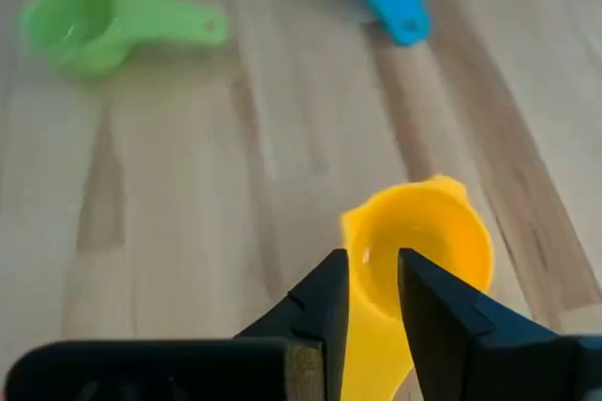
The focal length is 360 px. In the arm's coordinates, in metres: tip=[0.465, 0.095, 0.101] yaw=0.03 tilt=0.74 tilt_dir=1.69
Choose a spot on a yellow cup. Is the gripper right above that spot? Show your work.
Yellow cup: at (418, 216)
Going straight down, the gripper lands at: (373, 302)
Gap right in the image: about 0.025 m
Gap up in the image: about 0.040 m
Image right, in the arm's axes = (cos(yaw), sin(yaw)) = (cos(0.03), sin(0.03)) = (1.000, 0.030)
Image up, in the arm's axes = (-sin(yaw), cos(yaw)) = (-0.030, 1.000)
Move = gap right * image right + gap up * image up = 0.025 * (1.000, 0.030) + 0.040 * (-0.030, 1.000) = (0.024, 0.041) m
New position = tip + move = (0.465, 0.095) + (0.024, 0.041) = (0.489, 0.136) m
Length of the move = sqrt(0.024^2 + 0.041^2) = 0.048 m
Lined up (within 0.02 m)? 0.048 >= 0.02, so no
